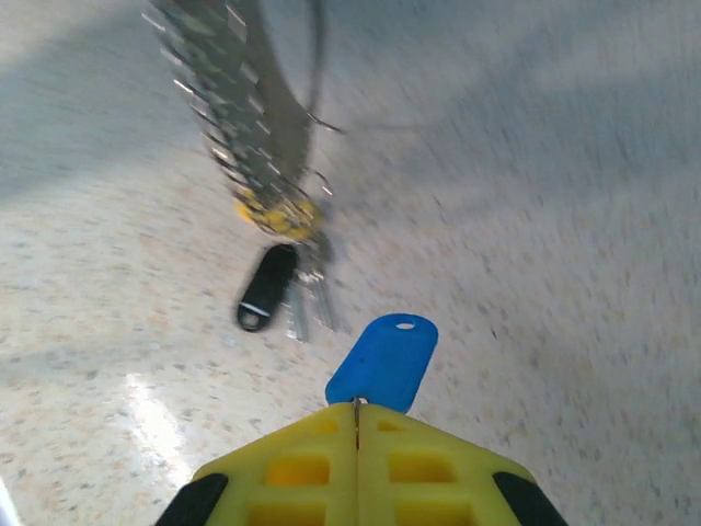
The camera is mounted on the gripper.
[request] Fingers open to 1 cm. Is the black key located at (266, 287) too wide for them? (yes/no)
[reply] yes
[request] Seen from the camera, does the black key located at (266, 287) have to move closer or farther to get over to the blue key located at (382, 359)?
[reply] closer
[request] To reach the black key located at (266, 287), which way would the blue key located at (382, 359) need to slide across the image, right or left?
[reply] left
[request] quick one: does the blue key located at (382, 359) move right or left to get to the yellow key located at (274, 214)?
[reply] left
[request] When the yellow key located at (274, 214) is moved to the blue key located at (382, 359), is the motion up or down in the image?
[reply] down
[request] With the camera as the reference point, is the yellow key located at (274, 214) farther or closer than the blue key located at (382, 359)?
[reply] farther
